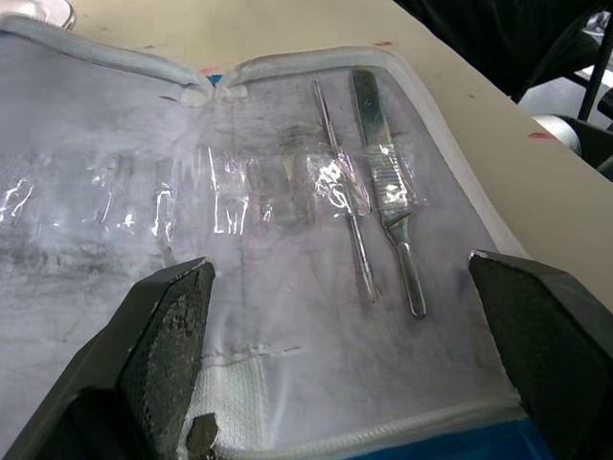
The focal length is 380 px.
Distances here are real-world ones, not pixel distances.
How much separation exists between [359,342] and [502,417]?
34mm

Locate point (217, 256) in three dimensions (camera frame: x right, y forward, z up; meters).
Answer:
(-0.026, 0.109, -0.008)

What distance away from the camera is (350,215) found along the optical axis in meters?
0.117

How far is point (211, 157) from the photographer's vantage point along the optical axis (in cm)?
13.4

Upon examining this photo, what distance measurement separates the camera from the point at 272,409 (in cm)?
8.2

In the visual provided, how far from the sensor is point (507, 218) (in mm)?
121

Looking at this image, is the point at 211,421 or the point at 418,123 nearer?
the point at 211,421

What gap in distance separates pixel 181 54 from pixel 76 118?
0.096m

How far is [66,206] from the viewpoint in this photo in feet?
0.375

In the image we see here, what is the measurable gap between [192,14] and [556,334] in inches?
10.57

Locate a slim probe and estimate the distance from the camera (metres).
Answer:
[357,239], 0.111 metres

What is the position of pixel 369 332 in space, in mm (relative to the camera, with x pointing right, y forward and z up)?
(15, 93, -26)

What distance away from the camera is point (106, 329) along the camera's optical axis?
2.58 inches

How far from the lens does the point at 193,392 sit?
0.278ft

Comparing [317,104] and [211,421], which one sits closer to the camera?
[211,421]

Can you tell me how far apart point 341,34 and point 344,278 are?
6.69 inches

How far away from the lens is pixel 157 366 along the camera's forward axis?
6.5cm

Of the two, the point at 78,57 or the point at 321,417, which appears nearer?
the point at 321,417
